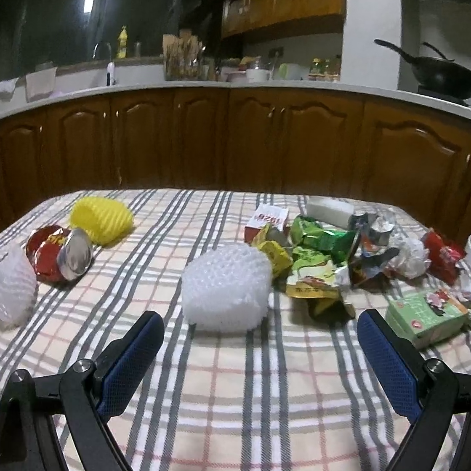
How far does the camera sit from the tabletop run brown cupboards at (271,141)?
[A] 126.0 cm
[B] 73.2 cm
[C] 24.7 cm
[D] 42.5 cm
[A] 126.0 cm
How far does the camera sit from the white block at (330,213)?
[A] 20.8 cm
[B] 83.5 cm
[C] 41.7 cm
[C] 41.7 cm
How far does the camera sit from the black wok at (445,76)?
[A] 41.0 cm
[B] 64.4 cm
[B] 64.4 cm
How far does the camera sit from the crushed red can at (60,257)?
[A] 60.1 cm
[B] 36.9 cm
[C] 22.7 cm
[C] 22.7 cm
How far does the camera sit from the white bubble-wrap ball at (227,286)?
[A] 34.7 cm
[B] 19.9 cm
[B] 19.9 cm
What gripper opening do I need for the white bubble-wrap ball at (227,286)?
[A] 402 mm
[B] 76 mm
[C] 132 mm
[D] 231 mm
[B] 76 mm
